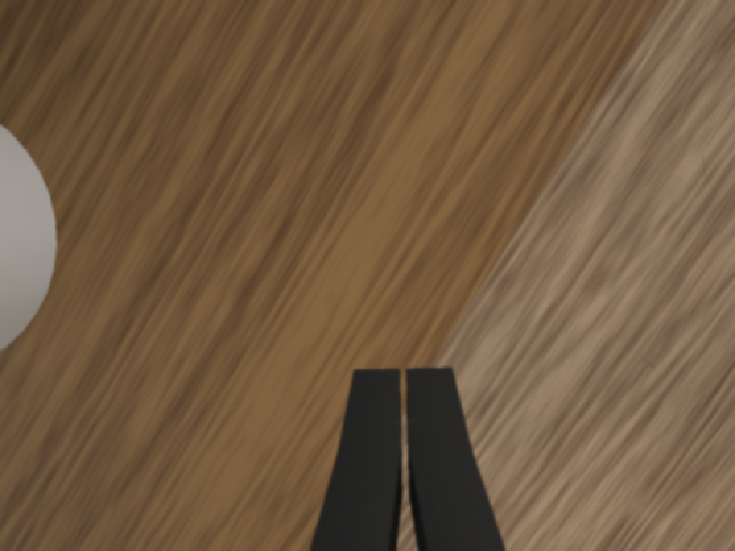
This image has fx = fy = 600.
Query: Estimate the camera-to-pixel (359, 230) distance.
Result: Looks like 0.211 m.
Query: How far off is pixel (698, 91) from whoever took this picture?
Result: I'd say 0.196 m.
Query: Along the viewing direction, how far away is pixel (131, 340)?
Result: Around 0.224 m.
